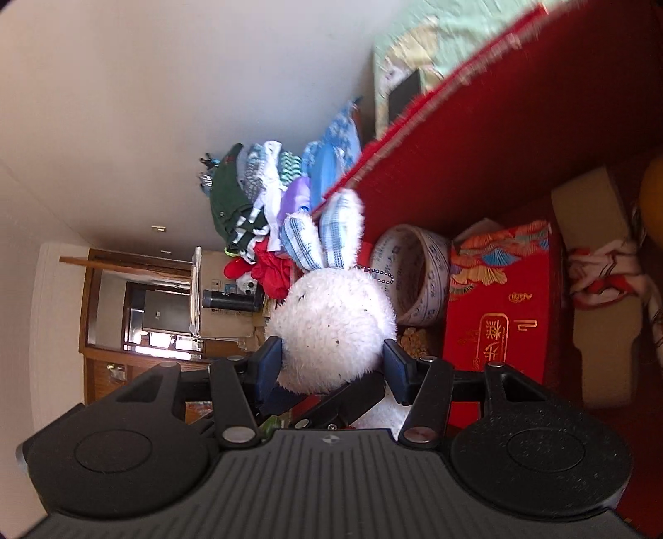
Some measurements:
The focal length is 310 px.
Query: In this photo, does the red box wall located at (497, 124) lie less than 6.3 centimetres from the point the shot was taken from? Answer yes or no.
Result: no
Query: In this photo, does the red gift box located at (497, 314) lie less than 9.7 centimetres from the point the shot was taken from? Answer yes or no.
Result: no
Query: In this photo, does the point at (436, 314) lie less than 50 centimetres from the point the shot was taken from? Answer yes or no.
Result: yes
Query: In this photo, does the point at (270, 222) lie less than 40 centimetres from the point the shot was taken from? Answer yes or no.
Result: no
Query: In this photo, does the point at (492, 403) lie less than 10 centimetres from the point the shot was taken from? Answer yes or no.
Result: yes
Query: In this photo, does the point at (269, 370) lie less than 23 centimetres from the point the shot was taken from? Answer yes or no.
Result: yes
